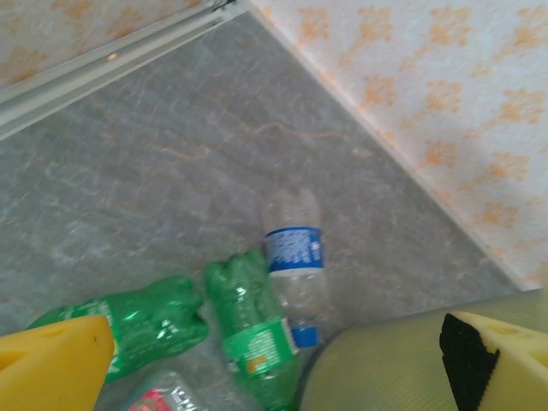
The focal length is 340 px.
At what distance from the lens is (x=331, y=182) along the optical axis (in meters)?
0.457

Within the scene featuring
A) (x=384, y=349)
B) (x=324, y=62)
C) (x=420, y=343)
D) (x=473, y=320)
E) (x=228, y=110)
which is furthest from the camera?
(x=324, y=62)

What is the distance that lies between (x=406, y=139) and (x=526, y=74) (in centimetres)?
17.6

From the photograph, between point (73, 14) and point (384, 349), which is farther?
point (73, 14)

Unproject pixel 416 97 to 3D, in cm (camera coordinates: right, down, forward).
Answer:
(22.0, -16.4, 50.2)

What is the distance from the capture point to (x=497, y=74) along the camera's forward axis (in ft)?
1.410

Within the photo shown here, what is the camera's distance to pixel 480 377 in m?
0.076

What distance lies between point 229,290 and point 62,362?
21.9 cm

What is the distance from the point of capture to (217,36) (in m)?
0.462

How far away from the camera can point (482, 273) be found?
1.755ft

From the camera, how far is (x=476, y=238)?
573mm

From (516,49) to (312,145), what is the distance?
0.268 meters

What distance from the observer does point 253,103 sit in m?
0.447

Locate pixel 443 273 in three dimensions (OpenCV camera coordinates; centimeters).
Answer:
(25.5, 9.9, 49.2)

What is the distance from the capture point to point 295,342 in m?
0.318

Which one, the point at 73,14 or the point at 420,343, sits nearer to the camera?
the point at 420,343

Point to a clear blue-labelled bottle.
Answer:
[295,260]

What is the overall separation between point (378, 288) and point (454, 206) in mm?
258
